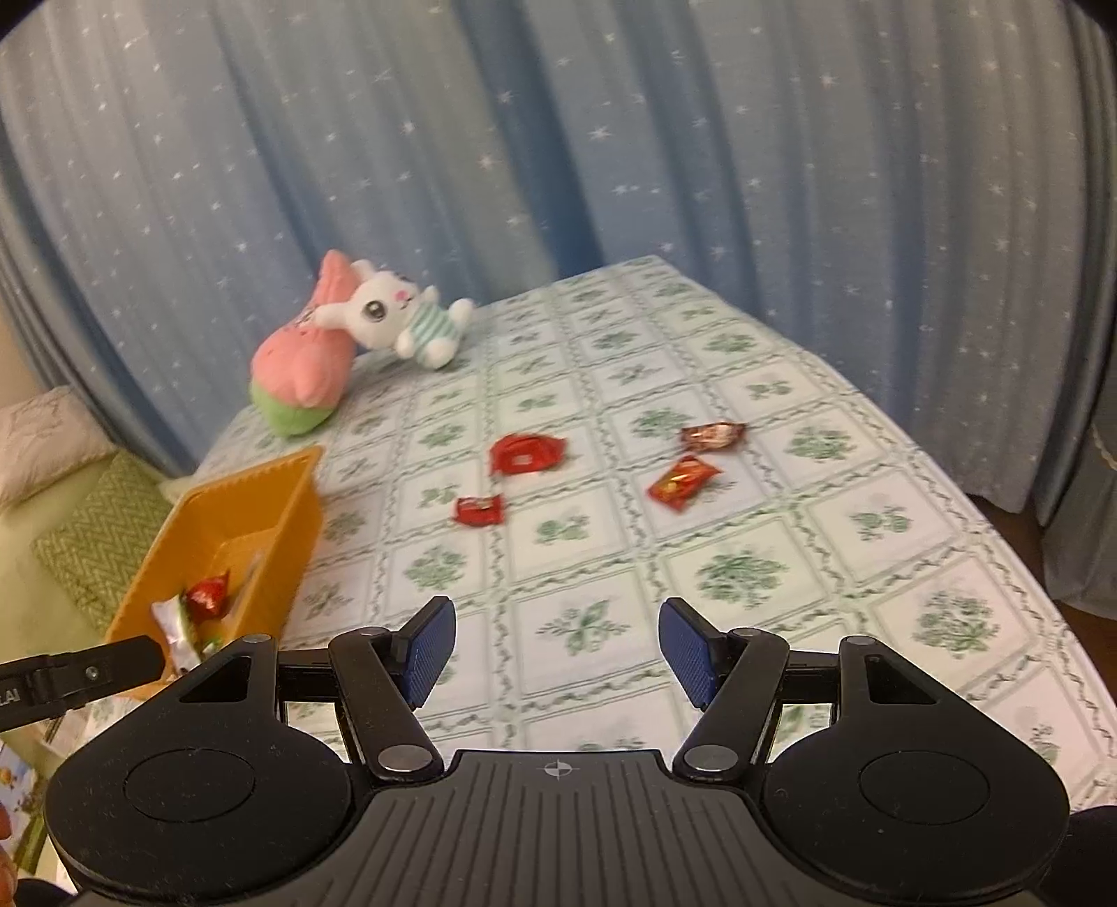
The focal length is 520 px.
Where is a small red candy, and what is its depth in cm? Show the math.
Pixel: (514, 455)
Endpoints: (491, 454), (564, 454)
Span in the image = 564 - 491 = 73 px
Actual span ≈ 6.2 cm
Distance = focal length × actual span / span in the image = 520 × 6.2 / 73 = 44.2 cm
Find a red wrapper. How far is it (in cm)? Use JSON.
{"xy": [681, 483], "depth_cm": 35.0}
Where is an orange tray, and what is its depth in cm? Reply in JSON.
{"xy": [262, 515], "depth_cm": 48.1}
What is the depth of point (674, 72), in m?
0.62
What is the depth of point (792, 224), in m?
0.73
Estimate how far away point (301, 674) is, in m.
0.08
